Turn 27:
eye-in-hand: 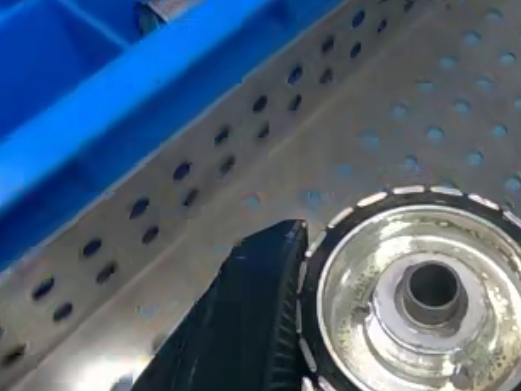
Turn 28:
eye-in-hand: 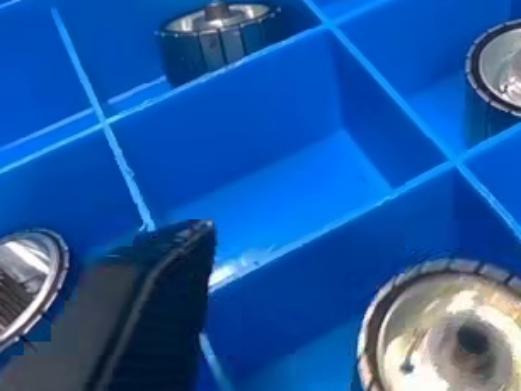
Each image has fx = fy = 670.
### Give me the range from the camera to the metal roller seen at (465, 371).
about 10.9 cm

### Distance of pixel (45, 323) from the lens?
about 14.3 cm

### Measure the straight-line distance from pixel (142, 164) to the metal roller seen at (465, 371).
about 8.9 cm

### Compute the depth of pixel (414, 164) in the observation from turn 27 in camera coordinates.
about 22.8 cm

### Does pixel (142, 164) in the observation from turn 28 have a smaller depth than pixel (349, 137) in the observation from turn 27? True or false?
true

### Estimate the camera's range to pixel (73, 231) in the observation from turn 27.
about 17.2 cm

